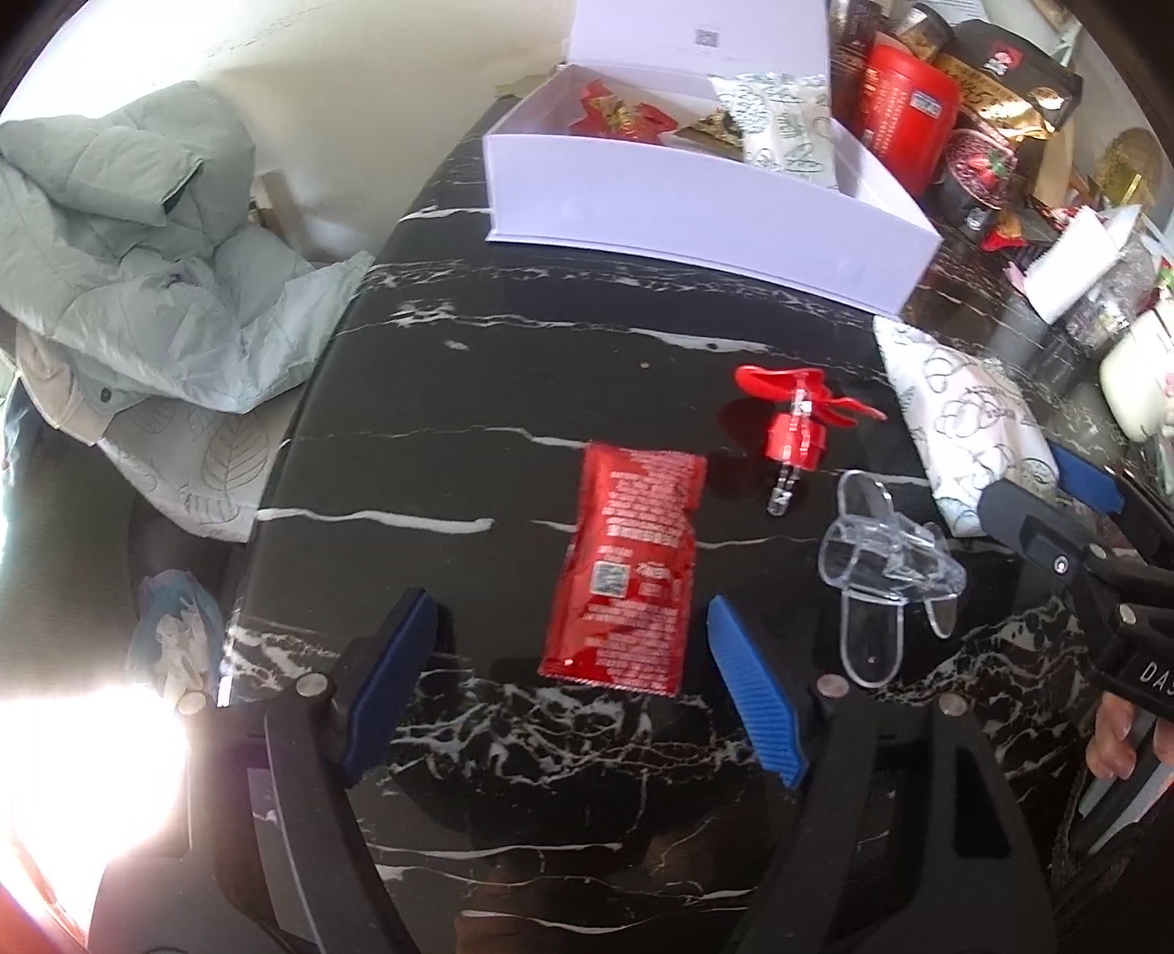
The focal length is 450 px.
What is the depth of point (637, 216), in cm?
18.2
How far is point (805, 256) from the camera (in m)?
0.178
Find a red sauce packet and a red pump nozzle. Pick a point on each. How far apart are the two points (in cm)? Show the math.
Red sauce packet: pixel (617, 630), depth ≈ 11.5 cm
Red pump nozzle: pixel (797, 439), depth ≈ 12.8 cm
Difference across the image ≈ 7.8 cm
Depth difference = 12.8 - 11.5 = 1.3 cm
Straight-line distance = √(difference across the image² + depth difference²) = √(7.8² + 1.3²) = 7.9 cm
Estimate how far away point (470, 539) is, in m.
0.133
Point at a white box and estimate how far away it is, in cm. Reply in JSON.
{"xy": [862, 246], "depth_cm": 16.2}
